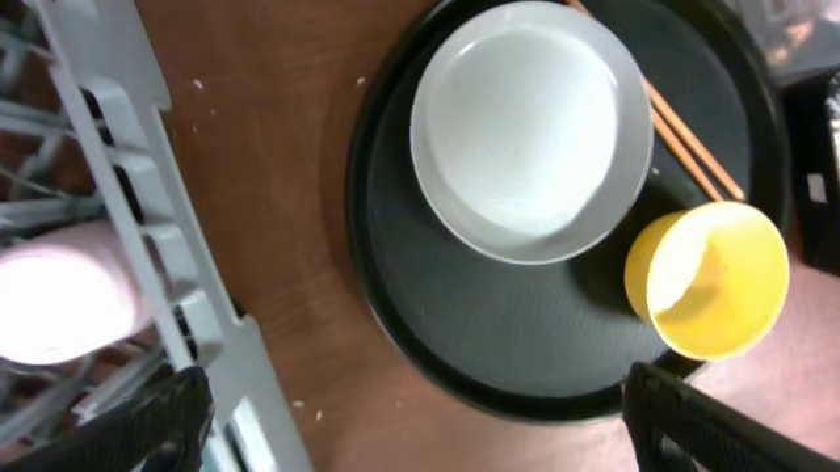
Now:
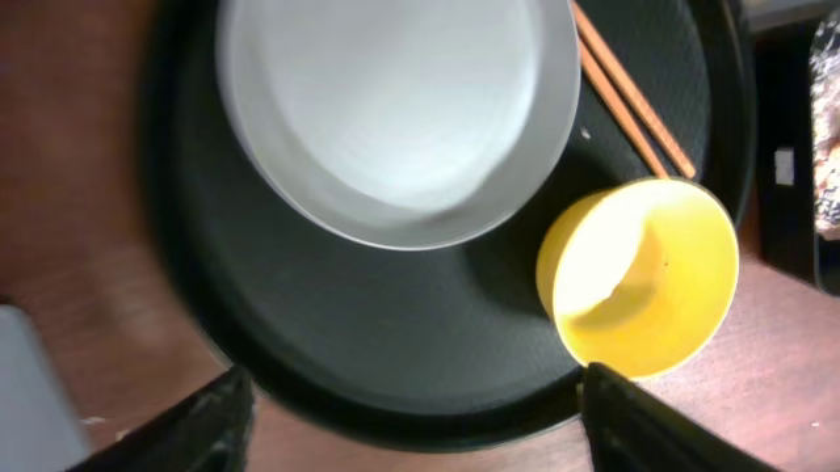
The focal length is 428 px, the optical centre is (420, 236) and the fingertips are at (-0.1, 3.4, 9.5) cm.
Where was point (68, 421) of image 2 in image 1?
[284, 403]
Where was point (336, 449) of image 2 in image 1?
[478, 425]
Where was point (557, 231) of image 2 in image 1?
[640, 247]
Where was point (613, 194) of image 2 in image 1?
[684, 216]
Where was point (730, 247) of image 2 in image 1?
[780, 253]
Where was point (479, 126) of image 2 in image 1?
[577, 170]
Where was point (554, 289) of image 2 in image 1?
[647, 292]
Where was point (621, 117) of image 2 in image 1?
[682, 157]
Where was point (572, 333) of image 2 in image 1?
[661, 325]
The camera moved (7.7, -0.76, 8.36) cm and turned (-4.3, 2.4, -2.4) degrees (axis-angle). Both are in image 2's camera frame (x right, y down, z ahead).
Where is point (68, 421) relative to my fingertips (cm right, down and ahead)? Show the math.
Match in image 1: (284, 403)
Lens distortion: small
Without the rotation = (284, 403) rotated by (4.3, -2.4, 2.4) degrees = (262, 363)
Parallax in x = 262 - 68 = 194 px
Pixels from centre = 262 - 420 = -158 px
Depth = (focal length * move right - pixels from centre * move ahead) / parallax = (428 * 7.7 - (-158) * 8.36) / 194 = (3295.6 - (-1320.88)) / 194 = 4616.48 / 194 = 23.8 cm
Right of the camera ≈ -19.8 cm
Down from the camera ≈ 10.4 cm
Offset = (right, down, depth) - fingertips = (-19.8, 10.4, 23.8) - (-0.1, 3.4, 9.5) = (-19.7, 7.0, 14.3) cm
Would the fingertips close on that exact spot? no
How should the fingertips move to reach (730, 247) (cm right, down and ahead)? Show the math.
Match in image 1: (780, 253)
Lens distortion: small, but the point shifts too little to triangulate reliably
Estimated depth ≈ 24.9 cm
Right of the camera ≈ 18.3 cm
Down from the camera ≈ 0.6 cm
Offset = (right, down, depth) - fingertips = (18.3, 0.6, 24.9) - (-0.1, 3.4, 9.5) = (18.4, -2.8, 15.4) cm
Would the fingertips close on that exact spot? no
